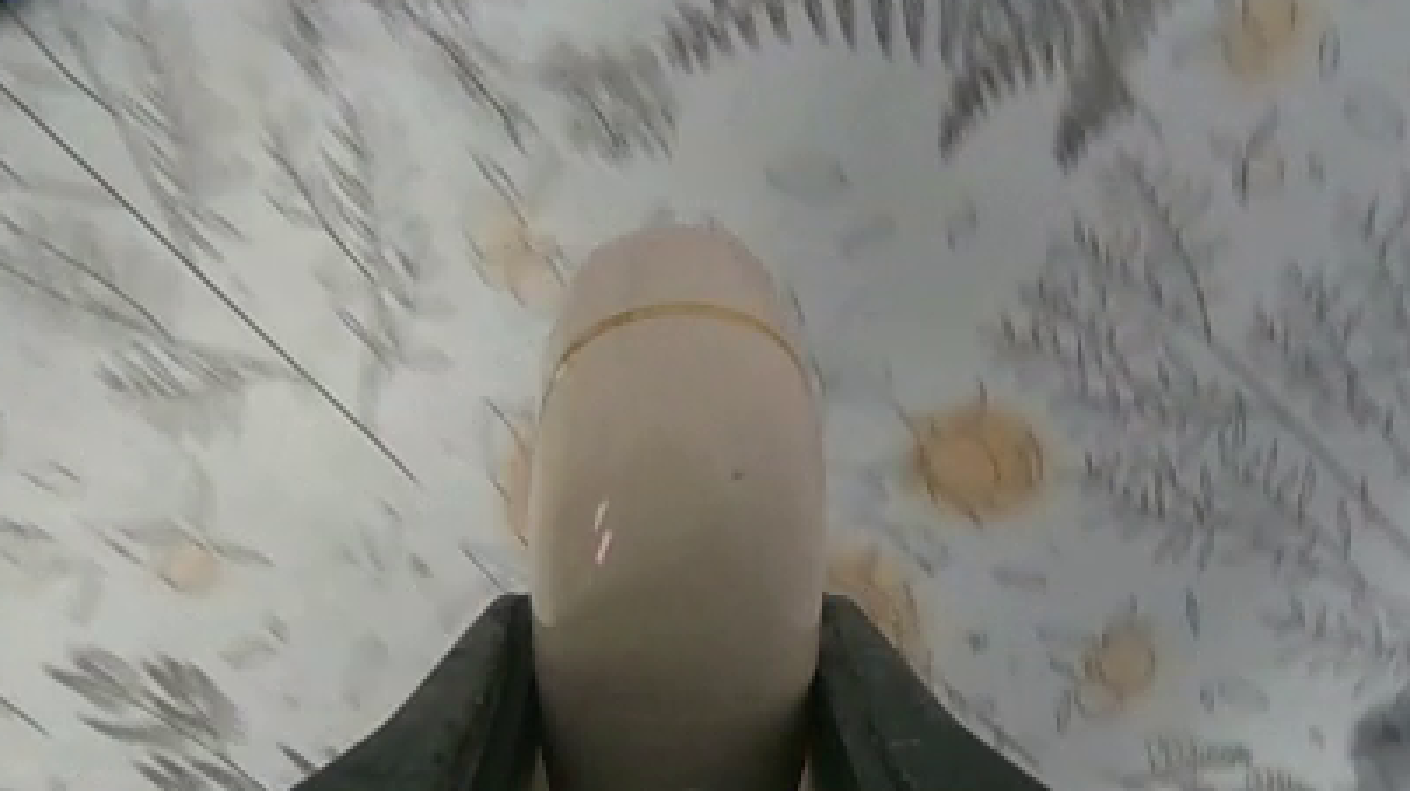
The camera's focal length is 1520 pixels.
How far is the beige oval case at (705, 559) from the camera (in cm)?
11.0
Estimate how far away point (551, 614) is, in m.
0.113
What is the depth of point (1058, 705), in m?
0.263
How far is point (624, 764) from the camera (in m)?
0.116
